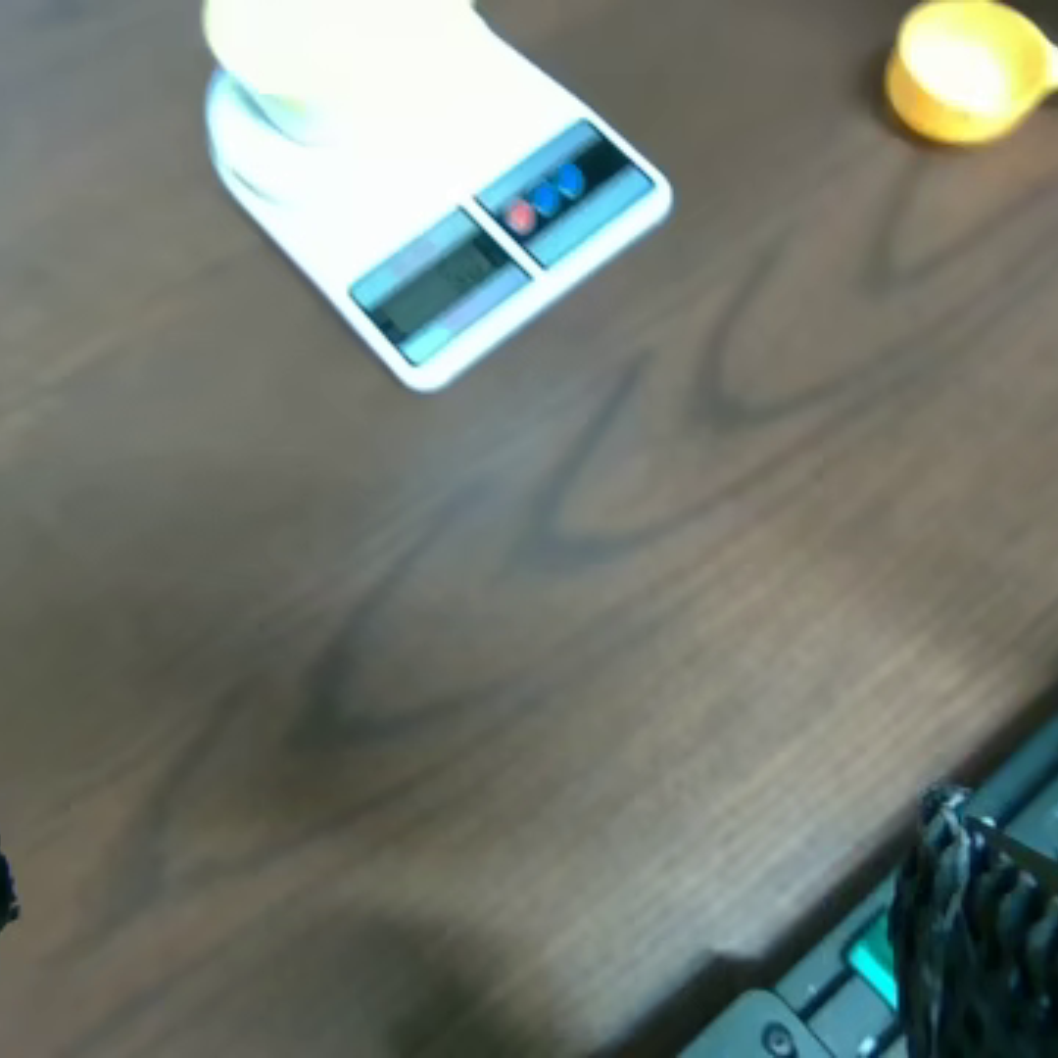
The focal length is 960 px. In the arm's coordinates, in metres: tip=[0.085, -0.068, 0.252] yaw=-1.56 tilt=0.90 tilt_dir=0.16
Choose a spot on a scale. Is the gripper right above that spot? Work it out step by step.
Scale: at (451, 207)
Going straight down, the gripper lands at: (586, 941)
Gap right in the image: about -0.046 m
Gap up in the image: about 0.308 m
Image right, in the arm's axes = (cos(yaw), sin(yaw)) = (cos(-1.56), sin(-1.56)) = (0.011, -1.000)
Image up, in the arm's axes = (-sin(yaw), cos(yaw)) = (1.000, 0.011)
Move = gap right * image right + gap up * image up = -0.046 * (0.011, -1.000) + 0.308 * (1.000, 0.011) = (0.307, 0.049) m
Goal = tip + move = (0.085, -0.068) + (0.307, 0.049) = (0.392, -0.019) m
Length of the move = sqrt(0.307^2 + 0.049^2) = 0.311 m
Lined up (within 0.02 m)? 0.311 >= 0.02, so no
